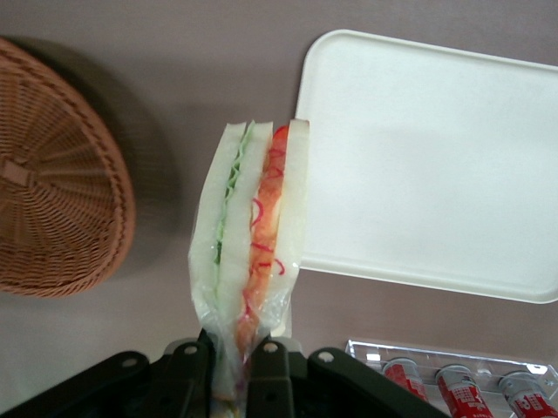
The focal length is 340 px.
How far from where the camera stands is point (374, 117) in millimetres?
344

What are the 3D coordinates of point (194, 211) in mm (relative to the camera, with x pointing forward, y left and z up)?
(408, 104, 3)

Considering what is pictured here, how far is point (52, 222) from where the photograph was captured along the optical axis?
407mm

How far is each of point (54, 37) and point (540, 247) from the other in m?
0.577

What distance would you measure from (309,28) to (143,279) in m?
0.371

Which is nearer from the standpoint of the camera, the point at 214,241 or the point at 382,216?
the point at 214,241

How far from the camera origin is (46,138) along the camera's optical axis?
0.358 metres

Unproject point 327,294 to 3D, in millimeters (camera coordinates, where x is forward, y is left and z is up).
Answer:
(458, -62, -110)

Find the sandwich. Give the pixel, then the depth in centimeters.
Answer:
(251,252), 13.8 centimeters

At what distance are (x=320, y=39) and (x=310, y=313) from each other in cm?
34.4

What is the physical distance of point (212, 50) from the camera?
0.326m

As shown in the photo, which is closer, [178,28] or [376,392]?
[376,392]

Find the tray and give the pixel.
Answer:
(436, 166)

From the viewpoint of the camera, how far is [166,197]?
0.401 meters

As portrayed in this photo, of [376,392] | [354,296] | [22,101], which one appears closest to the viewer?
[376,392]

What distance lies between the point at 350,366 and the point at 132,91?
13.60 inches

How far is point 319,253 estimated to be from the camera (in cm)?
42.2

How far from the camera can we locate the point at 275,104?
34.6 centimetres

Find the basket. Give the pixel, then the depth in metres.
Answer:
[52, 174], 0.377 metres

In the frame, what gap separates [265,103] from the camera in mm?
346
